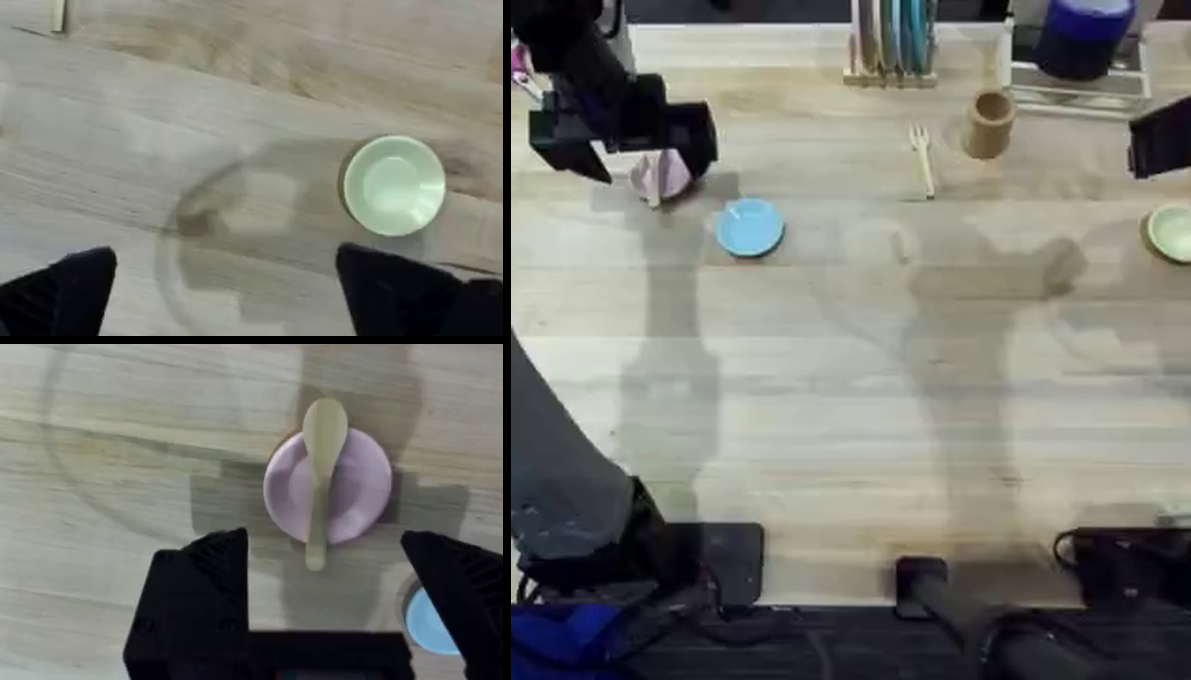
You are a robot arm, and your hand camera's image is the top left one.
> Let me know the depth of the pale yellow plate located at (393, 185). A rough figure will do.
15 inches
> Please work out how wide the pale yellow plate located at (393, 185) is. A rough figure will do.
3 inches
